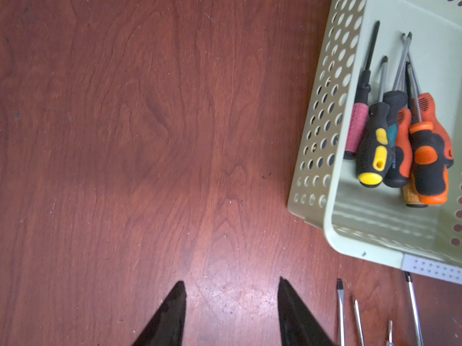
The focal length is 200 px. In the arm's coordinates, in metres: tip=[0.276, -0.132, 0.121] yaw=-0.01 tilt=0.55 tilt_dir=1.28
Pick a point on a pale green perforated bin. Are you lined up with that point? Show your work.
Pale green perforated bin: at (361, 246)
Spot straight below the gripper: (216, 231)
Offset right in the image ≈ 0.093 m
Offset up in the image ≈ 0.005 m (as if seen from straight overhead; perspective puts the point's pixel below the landing spot)
Image right, in the arm's axes = (cos(yaw), sin(yaw)) = (cos(-0.01), sin(-0.01)) = (1.000, -0.010)
Image up, in the arm's axes = (-sin(yaw), cos(yaw)) = (0.010, 1.000)
Move = offset right × image right + offset up × image up = 0.093 × (1.000, -0.010) + 0.005 × (0.010, 1.000) = (0.093, 0.004) m
Target = tip + move = (0.276, -0.132) + (0.093, 0.004) = (0.369, -0.128) m
Distance to move = √(0.093² + 0.004²) = 0.093 m
Lined up (within 0.02 m)? 0.093 ≥ 0.02, so no
